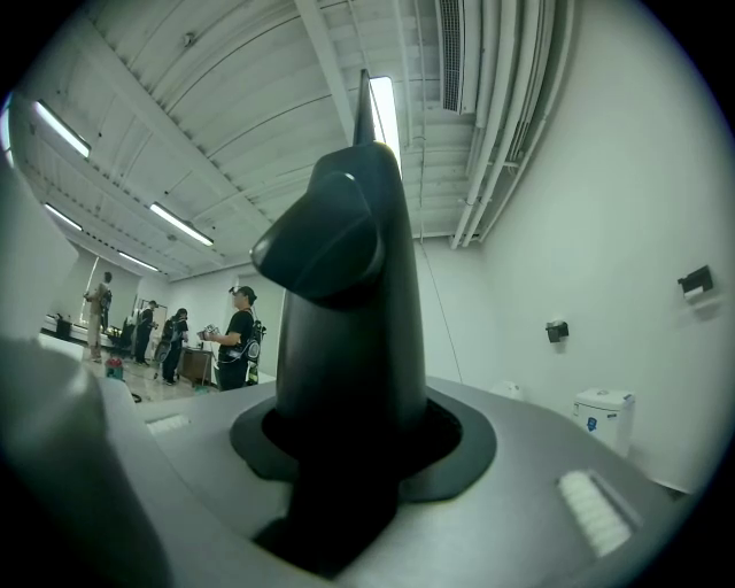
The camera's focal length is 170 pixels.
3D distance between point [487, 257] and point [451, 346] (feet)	4.5
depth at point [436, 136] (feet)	4.1
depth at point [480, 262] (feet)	7.4
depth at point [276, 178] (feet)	4.7
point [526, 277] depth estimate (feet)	4.6
